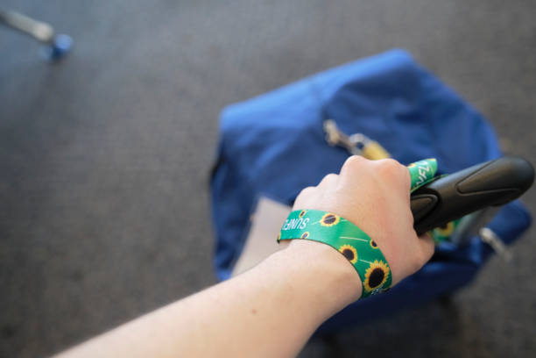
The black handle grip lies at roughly 297 mm from the camera.
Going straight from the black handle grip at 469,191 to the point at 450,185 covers 14 mm.
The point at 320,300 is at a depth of 279 mm.
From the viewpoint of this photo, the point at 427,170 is 313 mm away.
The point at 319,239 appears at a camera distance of 283 mm.
